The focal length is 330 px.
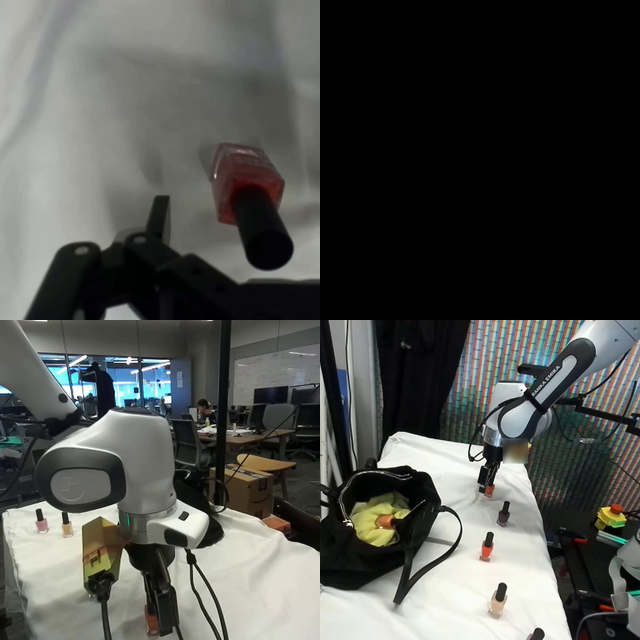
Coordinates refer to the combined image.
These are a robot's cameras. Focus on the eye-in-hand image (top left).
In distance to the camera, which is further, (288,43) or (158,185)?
(158,185)

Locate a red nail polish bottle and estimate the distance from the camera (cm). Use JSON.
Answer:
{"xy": [248, 177], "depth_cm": 14.1}

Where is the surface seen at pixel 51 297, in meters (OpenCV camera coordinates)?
(-0.028, 0.037, 0.090)

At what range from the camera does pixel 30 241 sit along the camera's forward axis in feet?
0.682

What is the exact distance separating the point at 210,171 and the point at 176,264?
0.096 meters

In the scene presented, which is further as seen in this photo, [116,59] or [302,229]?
[302,229]

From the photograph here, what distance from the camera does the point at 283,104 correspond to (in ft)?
0.550

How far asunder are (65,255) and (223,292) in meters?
0.053

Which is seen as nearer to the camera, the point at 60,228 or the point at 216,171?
the point at 216,171

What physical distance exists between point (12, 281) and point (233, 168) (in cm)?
16.2

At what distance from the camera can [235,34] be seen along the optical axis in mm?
159

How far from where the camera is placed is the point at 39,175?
7.58 inches

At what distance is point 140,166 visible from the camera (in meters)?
0.186

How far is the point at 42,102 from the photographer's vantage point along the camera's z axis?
0.178 meters

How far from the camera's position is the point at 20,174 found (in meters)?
0.193

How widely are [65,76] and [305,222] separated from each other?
0.157 meters

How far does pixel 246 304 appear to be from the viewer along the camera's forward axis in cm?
7.4

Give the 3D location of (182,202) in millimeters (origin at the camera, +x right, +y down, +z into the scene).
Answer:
(14, 25, 191)
